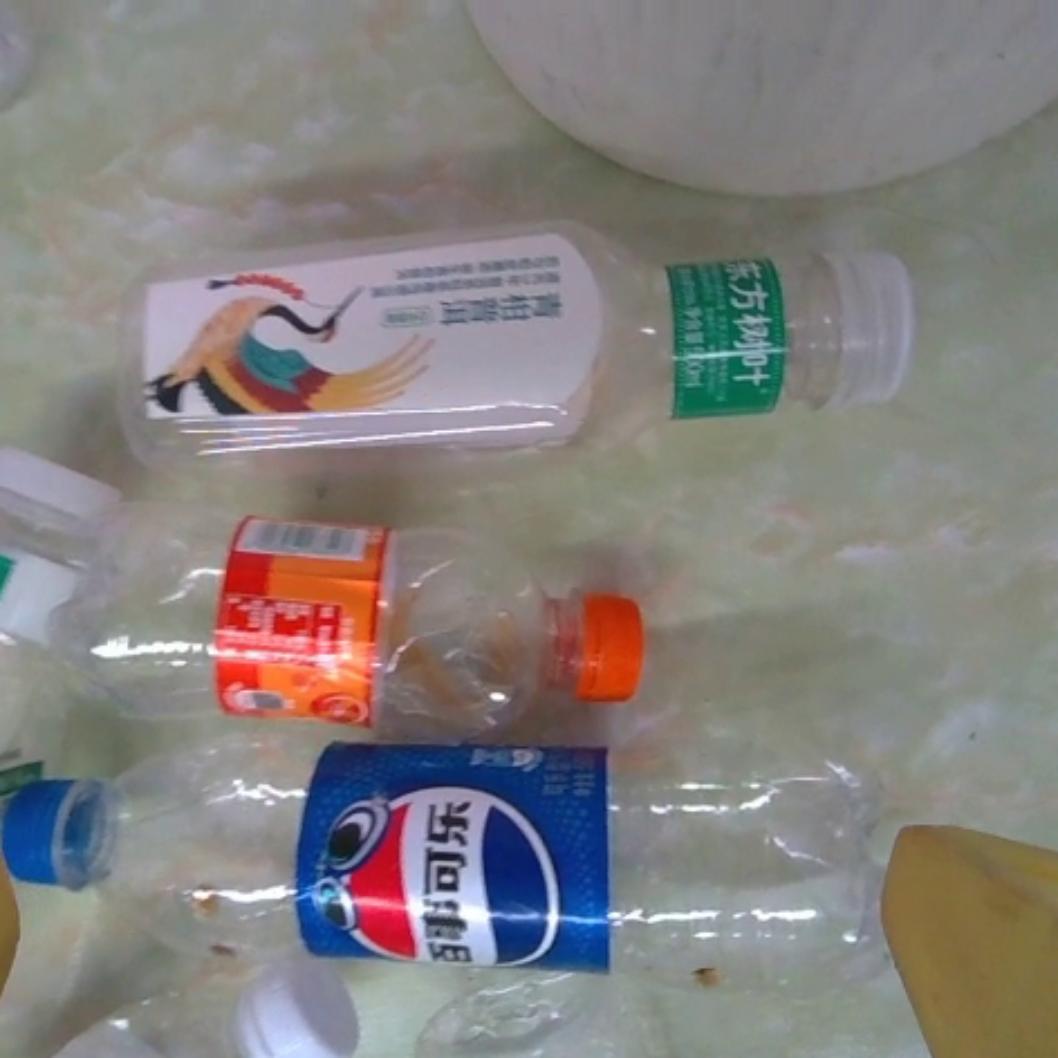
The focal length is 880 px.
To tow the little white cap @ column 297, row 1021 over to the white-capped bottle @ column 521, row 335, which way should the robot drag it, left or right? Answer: right
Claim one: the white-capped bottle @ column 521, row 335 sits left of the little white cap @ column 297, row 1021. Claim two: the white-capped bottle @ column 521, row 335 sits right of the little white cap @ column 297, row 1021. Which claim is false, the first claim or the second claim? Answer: the first claim
